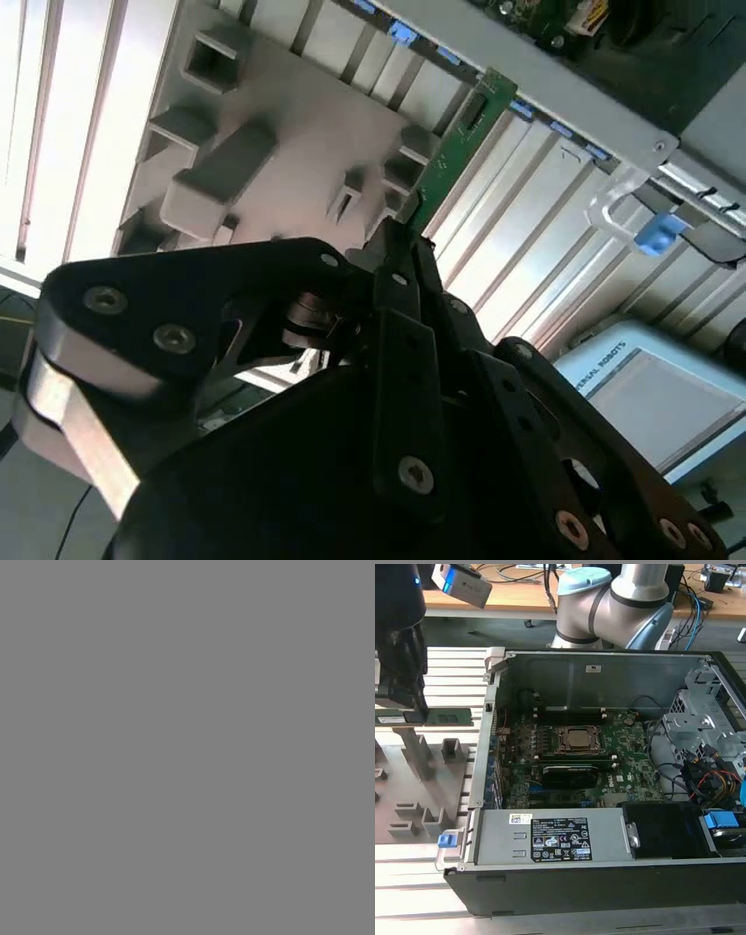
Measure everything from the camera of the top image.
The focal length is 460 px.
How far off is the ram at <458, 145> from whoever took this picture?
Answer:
15.7 centimeters
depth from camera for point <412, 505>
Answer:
6.2 centimeters
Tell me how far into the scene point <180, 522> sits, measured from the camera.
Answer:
5.3 centimeters
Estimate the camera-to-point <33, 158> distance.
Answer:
37.2 centimeters
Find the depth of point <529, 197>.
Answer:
37.6 centimeters
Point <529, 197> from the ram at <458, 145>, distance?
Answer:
24.1 centimeters
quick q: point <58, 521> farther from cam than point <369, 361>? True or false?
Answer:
true
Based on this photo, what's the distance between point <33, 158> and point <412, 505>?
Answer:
43.8 centimeters
